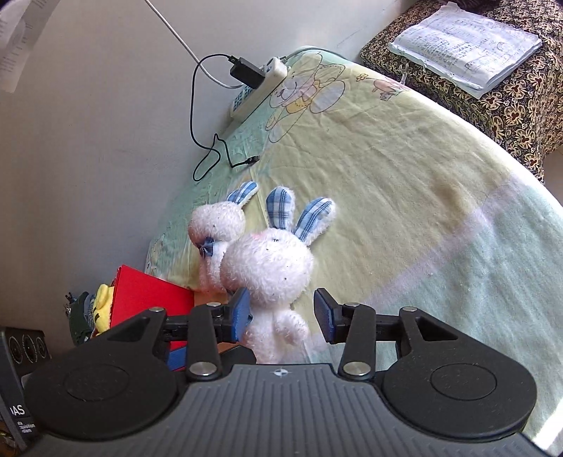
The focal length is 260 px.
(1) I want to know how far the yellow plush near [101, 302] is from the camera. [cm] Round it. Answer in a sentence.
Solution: The yellow plush near [101, 302] is at a depth of 27 cm.
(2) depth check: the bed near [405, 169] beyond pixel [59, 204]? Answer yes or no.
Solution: no
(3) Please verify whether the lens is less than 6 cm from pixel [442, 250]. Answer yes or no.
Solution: no
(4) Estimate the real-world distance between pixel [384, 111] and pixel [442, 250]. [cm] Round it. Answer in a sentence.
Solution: The straight-line distance between pixel [384, 111] and pixel [442, 250] is 16 cm.
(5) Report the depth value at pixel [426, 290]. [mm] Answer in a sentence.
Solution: The range from the camera to pixel [426, 290] is 148 mm.
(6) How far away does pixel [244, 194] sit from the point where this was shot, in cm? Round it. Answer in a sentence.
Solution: Pixel [244, 194] sits 36 cm from the camera.
